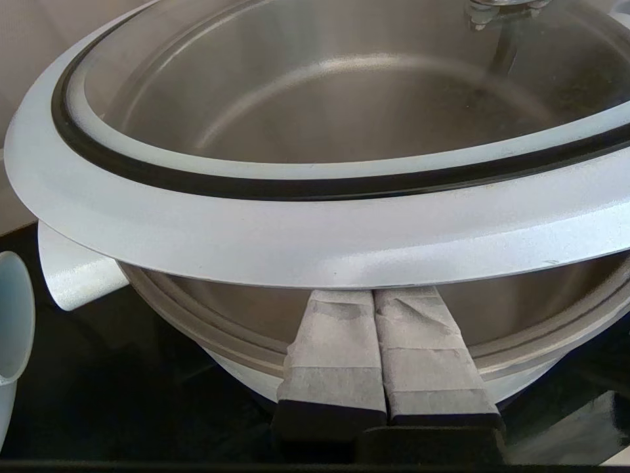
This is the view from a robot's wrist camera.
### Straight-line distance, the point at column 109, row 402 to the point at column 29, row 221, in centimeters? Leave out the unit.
19.1

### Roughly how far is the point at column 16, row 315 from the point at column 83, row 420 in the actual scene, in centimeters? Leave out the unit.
8.1

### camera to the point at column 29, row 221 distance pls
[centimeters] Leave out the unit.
37.2

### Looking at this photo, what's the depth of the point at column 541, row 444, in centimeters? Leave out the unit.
24.6

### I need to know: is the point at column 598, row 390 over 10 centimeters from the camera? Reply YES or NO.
YES

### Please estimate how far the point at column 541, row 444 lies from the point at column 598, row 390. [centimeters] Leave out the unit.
5.3

